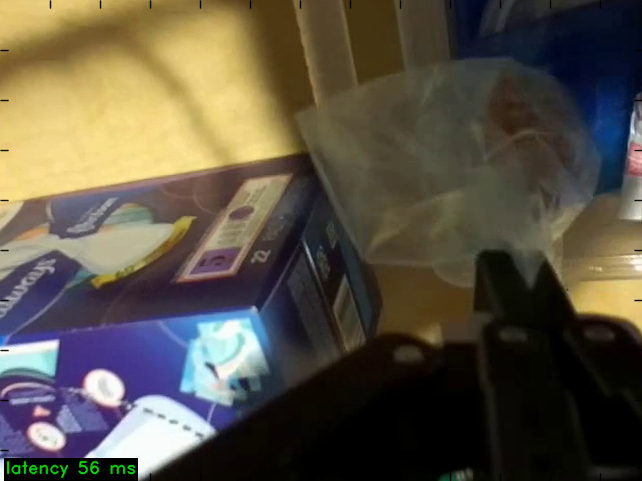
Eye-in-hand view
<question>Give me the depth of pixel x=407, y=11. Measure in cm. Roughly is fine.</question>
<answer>27 centimetres</answer>
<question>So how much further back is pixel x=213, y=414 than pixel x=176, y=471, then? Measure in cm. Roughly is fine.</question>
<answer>18 centimetres</answer>
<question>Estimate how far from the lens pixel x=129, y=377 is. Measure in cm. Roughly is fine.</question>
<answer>27 centimetres</answer>
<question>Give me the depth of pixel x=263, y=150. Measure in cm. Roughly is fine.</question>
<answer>37 centimetres</answer>
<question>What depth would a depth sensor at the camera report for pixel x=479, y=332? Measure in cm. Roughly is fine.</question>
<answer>13 centimetres</answer>
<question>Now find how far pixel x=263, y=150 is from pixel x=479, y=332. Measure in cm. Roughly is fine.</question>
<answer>26 centimetres</answer>
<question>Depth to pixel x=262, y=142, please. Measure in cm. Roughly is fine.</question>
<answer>37 centimetres</answer>
